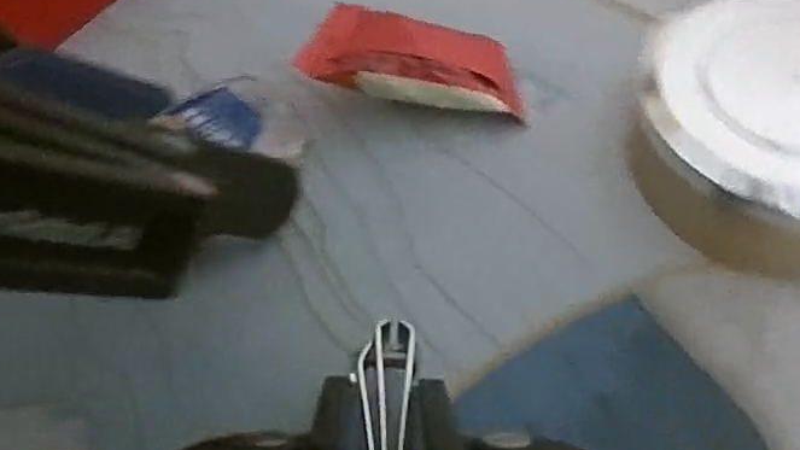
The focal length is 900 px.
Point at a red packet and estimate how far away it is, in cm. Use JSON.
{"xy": [361, 50], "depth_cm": 22.6}
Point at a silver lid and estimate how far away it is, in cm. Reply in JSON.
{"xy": [783, 104], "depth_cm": 19.0}
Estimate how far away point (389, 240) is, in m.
0.21
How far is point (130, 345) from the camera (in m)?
0.20
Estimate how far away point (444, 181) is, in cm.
21.9
